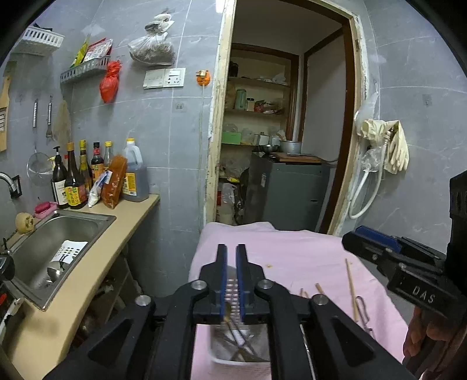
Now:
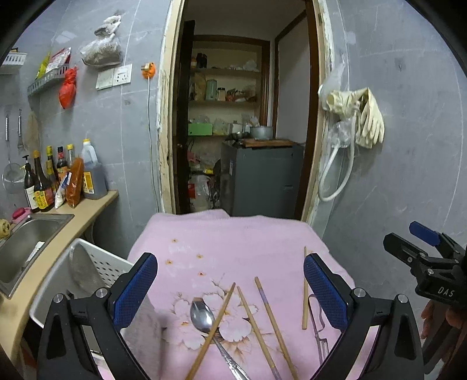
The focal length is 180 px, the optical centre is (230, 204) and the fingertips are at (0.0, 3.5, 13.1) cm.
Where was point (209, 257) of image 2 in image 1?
[277, 267]
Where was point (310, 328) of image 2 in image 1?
[360, 321]
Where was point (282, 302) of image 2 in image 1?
[338, 302]
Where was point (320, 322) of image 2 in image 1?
[366, 316]
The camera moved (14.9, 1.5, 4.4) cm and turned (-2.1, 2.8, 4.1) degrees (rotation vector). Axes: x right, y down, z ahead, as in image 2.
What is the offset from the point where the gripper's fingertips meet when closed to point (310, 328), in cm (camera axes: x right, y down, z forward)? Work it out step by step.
Match in image 1: (360, 321)
Lens distortion: too large to triangulate
Estimated depth ≈ 22.3 cm
Right of the camera ≈ 13.3 cm
Down from the camera ≈ 20.6 cm
From the fingertips = (right, down, depth) − fingertips = (13.3, 20.6, 22.3) − (0.0, 3.5, 13.1) = (13.3, 17.1, 9.2) cm
Would the fingertips close on that exact spot? no
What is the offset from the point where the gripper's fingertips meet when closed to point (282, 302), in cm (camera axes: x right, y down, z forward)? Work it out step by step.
Match in image 1: (338, 302)
Lens distortion: too large to triangulate
Estimated depth ≈ 28.1 cm
Right of the camera ≈ 9.3 cm
Down from the camera ≈ 17.7 cm
From the fingertips = (right, down, depth) − fingertips = (9.3, 17.7, 28.1) − (0.0, 3.5, 13.1) = (9.3, 14.2, 15.0) cm
Would the fingertips close on that exact spot? no
